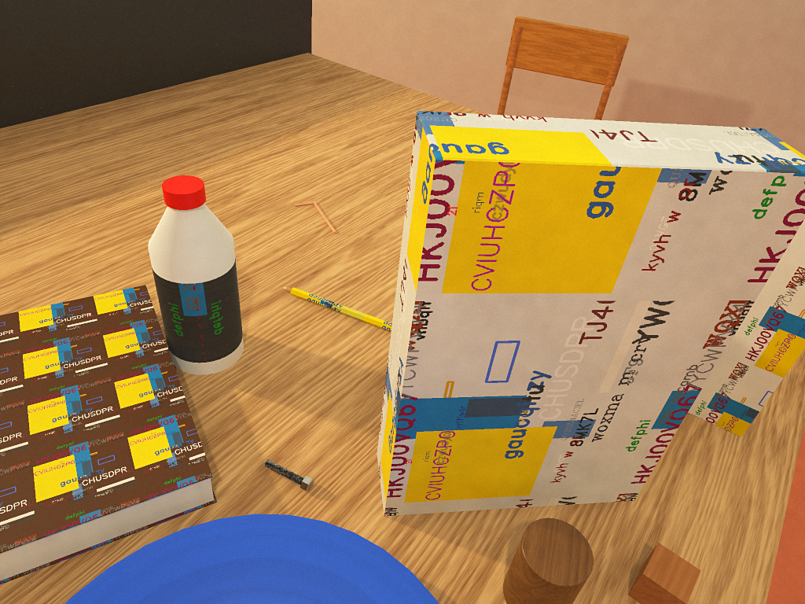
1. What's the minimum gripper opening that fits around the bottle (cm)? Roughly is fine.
6
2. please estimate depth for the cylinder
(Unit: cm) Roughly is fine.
35
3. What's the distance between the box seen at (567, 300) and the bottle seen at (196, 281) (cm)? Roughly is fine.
29
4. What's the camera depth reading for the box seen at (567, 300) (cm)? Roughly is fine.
32
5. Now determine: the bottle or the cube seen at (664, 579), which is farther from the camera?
bottle
